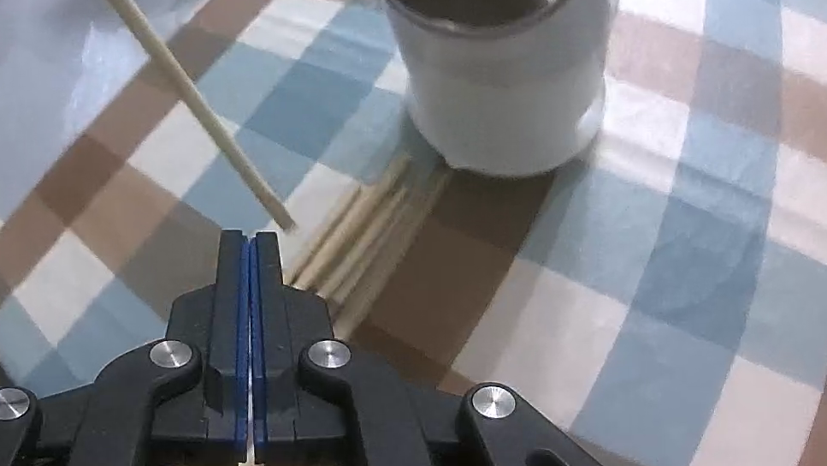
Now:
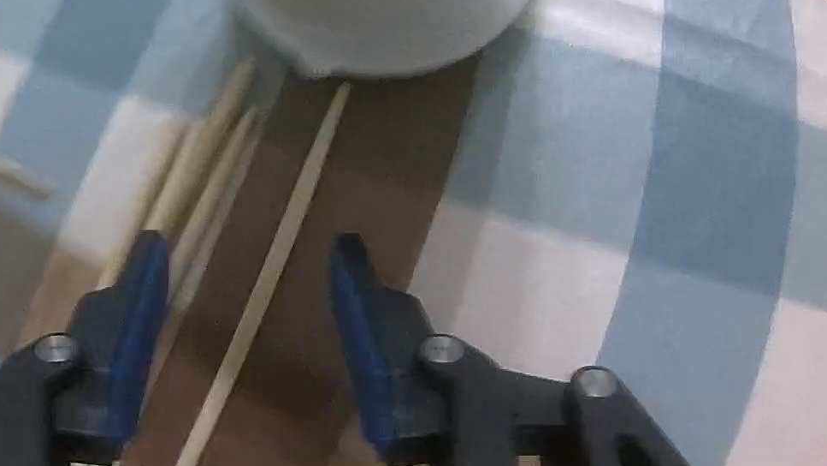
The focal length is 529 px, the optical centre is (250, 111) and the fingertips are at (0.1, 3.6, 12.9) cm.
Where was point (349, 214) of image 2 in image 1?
[455, 258]
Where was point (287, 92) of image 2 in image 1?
[433, 177]
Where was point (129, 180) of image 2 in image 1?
[313, 219]
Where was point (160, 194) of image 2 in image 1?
[334, 231]
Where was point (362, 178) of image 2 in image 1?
[467, 237]
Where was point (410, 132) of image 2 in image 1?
[503, 213]
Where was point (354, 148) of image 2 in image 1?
[465, 217]
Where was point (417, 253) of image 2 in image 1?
[495, 289]
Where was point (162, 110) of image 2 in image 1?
[343, 178]
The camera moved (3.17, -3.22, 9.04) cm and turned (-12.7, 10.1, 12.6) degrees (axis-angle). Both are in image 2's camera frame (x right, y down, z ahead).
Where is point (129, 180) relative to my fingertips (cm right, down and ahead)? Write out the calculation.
Match in image 1: (313, 219)
Lens distortion: small
With the camera's turn undone = (313, 219) rotated by (12.7, -10.1, -12.6) degrees = (228, 95)
Parallax in x = 228 − 129 = 99 px
Pixels from centre = 228 − 250 = -22 px
Depth = (focal length × move right − pixels from centre × move ahead) / parallax = (529 × 3.17 − (-22) × 9.04) / 99 = (1676.93 − (-198.88)) / 99 = 1875.81 / 99 = 18.9 cm
Right of the camera = (x − centre x) × depth / focal length = (129 − 250) × 18.9 / 529 = -4.3 cm
Down from the camera = (y − centre y) × depth / focal length = (180 − 111) × 18.9 / 529 = 2.5 cm
From the fingertips = (right, down, depth) − fingertips = (-4.3, 2.5, 18.9) − (0.1, 3.6, 12.9) = (-4.4, -1.1, 6.0) cm
Between the fingers? no
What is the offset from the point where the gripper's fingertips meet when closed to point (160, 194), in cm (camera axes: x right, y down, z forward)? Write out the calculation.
Match in image 1: (334, 231)
Lens distortion: small
With the camera's turn undone = (334, 231) rotated by (12.7, -10.1, -12.6) degrees = (250, 101)
Parallax in y = 101 − 194 = -93 px
Pixels from centre = 101 − 111 = -10 px
Depth = (focal length × move down − pixels from centre × move ahead) / parallax = (529 × (-3.22) − (-10) × 9.04) / (-93) = (-1703.38 − (-90.4)) / (-93) = -1612.98 / (-93) = 17.3 cm
Right of the camera = (x − centre x) × depth / focal length = (160 − 250) × 17.3 / 529 = -2.9 cm
Down from the camera = (y − centre y) × depth / focal length = (194 − 111) × 17.3 / 529 = 2.7 cm
From the fingertips = (right, down, depth) − fingertips = (-2.9, 2.7, 17.3) − (0.1, 3.6, 12.9) = (-3.0, -0.9, 4.4) cm
Between the fingers? no
